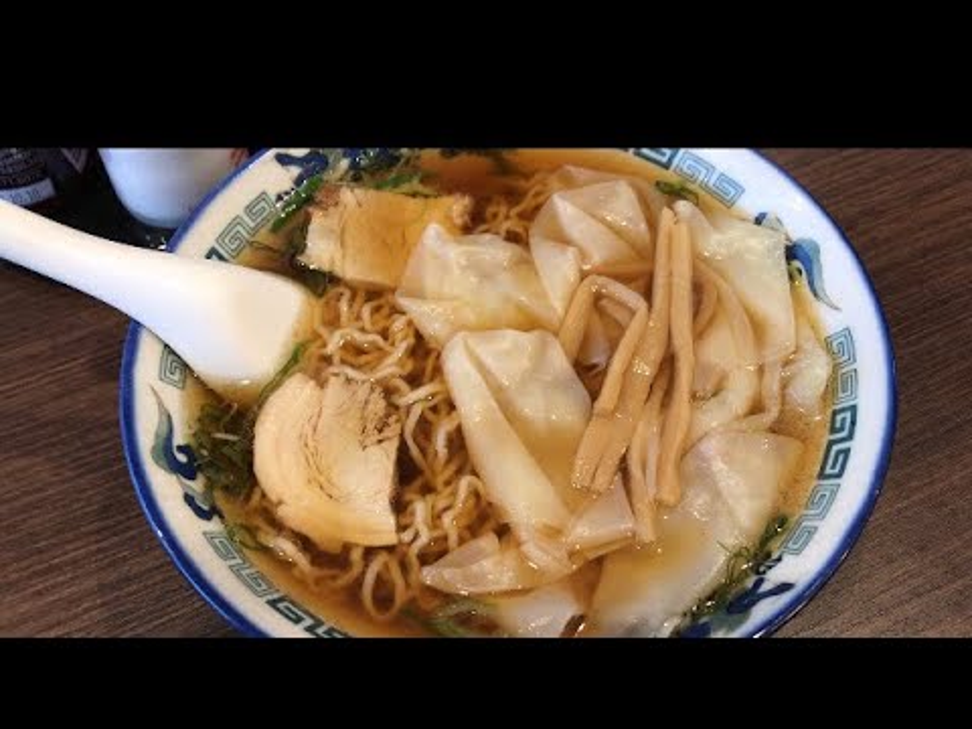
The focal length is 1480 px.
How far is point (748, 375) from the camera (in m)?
0.446
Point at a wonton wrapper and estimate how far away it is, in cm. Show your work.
Pixel: (525, 462)
Edges: (511, 331), (537, 586)
Span in the image = sqrt((537 - 511)^2 + (586 - 331)^2) = 256 px
Actual span: about 7.5 cm
Distance from the camera = focal length * actual span / span in the image = 1480 * 7.5 / 256 = 43.4 cm
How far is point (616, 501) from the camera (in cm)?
41.9
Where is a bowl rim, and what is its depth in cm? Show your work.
Pixel: (254, 628)
Edges: (120, 428), (892, 422)
Span in the image = sqrt((892 - 120)^2 + (428 - 422)^2) = 772 px
Actual span: about 20.0 cm
Distance from the camera = focal length * actual span / span in the image = 1480 * 20.0 / 772 = 38.3 cm
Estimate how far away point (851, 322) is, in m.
0.448
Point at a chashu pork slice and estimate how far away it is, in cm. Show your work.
Pixel: (331, 460)
Edges: (300, 373), (355, 543)
Span in the image = sqrt((355 - 300)^2 + (543 - 373)^2) = 179 px
Actual span: about 5.2 cm
Distance from the camera = focal length * actual span / span in the image = 1480 * 5.2 / 179 = 43.0 cm
